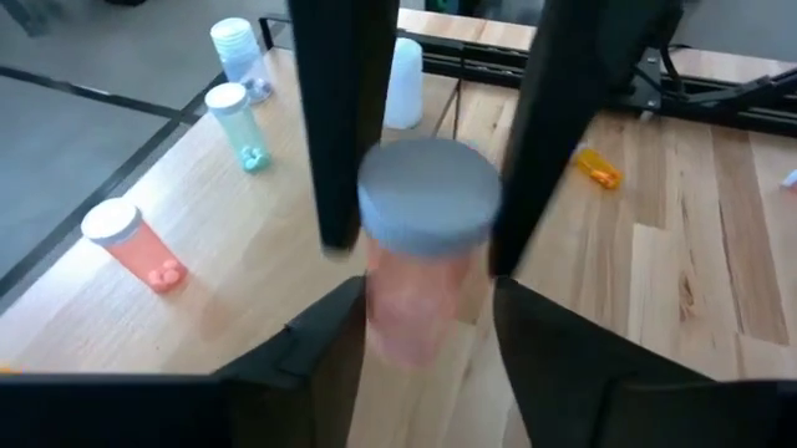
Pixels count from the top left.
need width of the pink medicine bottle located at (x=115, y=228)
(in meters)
0.025 meters.
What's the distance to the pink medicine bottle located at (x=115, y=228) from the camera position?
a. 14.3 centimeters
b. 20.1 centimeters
b
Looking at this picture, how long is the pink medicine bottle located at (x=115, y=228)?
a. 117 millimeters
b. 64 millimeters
b
